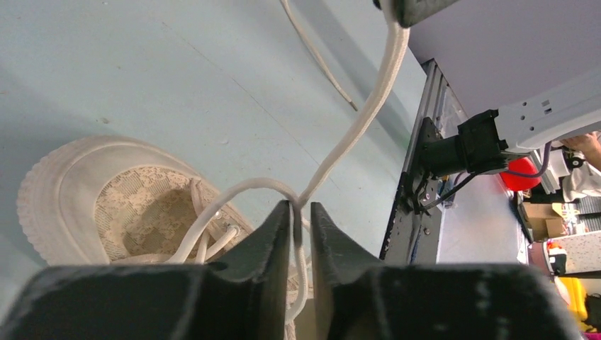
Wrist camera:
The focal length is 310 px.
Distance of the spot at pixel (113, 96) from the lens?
~9.0 in

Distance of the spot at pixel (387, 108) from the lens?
~20.2 in

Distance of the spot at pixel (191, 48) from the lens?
~11.2 in

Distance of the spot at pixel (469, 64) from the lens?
~27.4 in

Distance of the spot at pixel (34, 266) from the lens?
~6.9 in

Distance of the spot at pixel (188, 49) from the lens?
~11.1 in

